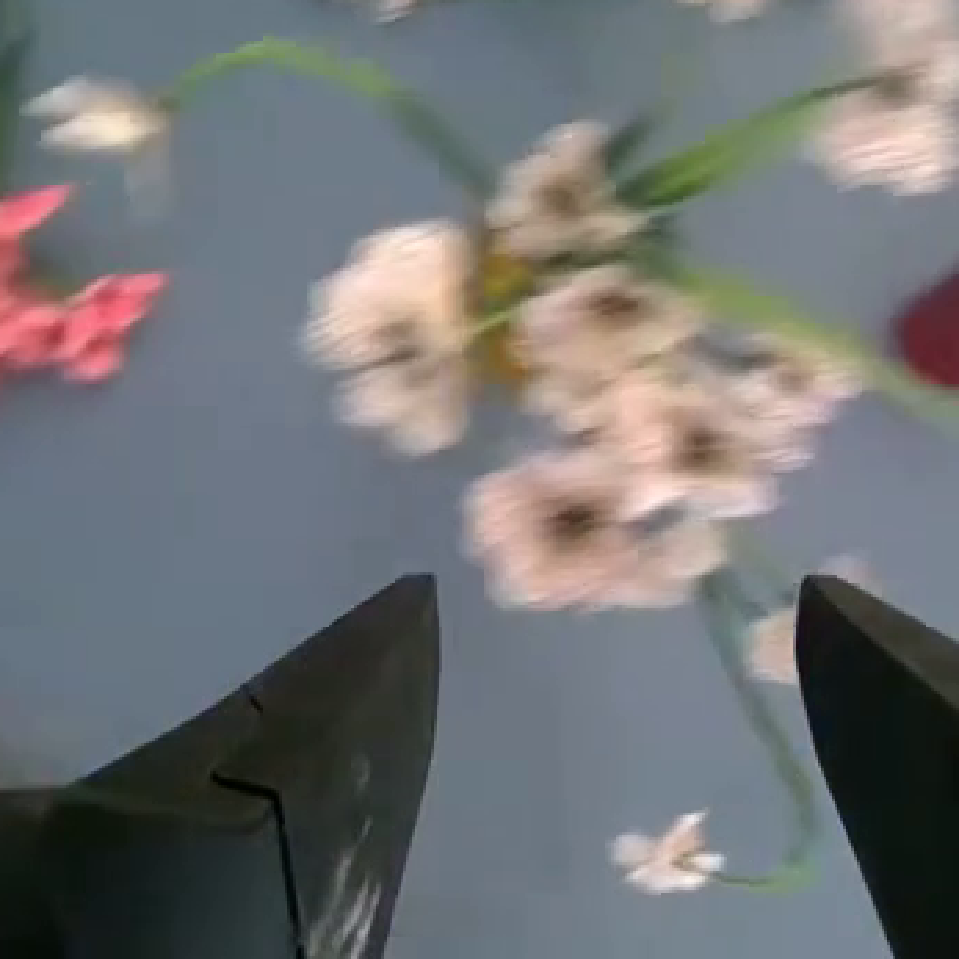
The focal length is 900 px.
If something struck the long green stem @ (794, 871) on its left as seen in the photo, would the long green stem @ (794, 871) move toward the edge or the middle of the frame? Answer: the edge
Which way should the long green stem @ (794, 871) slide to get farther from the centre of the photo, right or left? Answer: right
